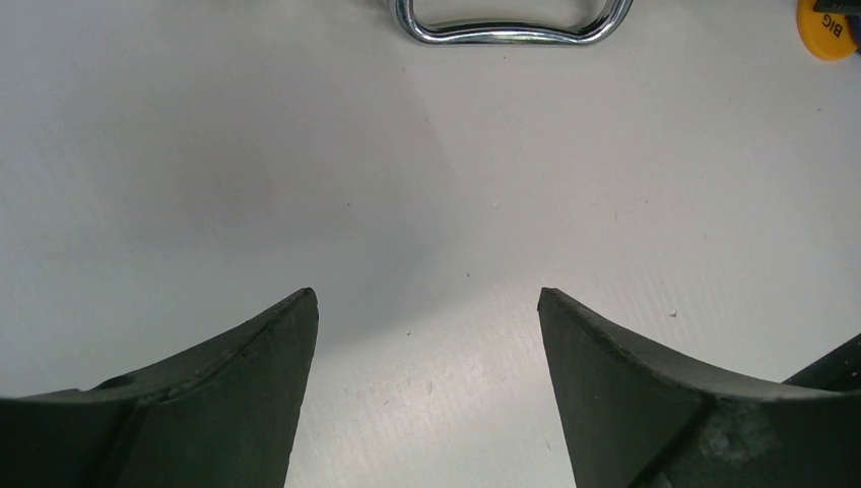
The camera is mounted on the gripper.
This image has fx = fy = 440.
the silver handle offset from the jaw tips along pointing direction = 118 mm
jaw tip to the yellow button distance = 290 mm
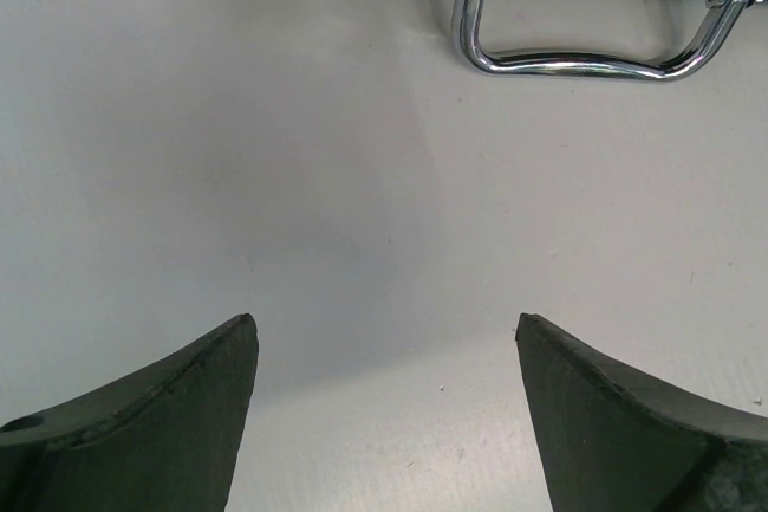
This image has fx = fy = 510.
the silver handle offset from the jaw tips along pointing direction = 121 mm
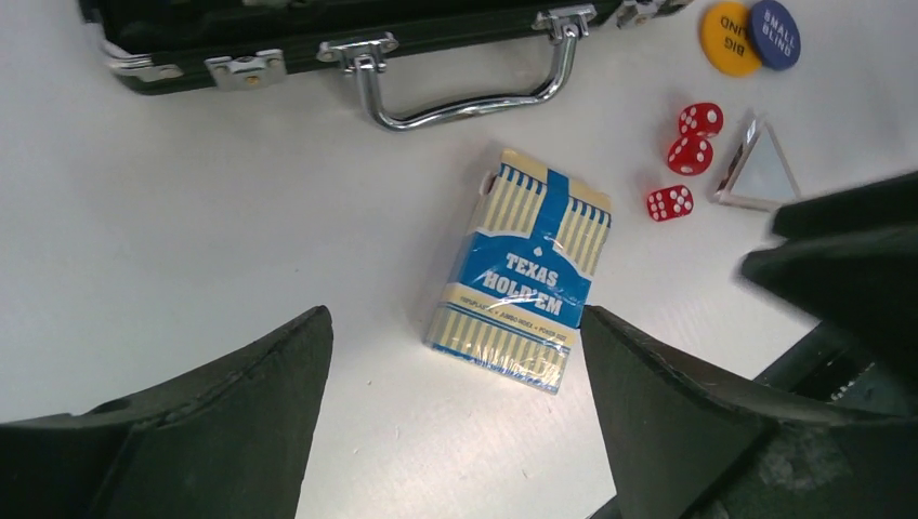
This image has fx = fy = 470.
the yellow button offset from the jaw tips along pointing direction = 203 mm
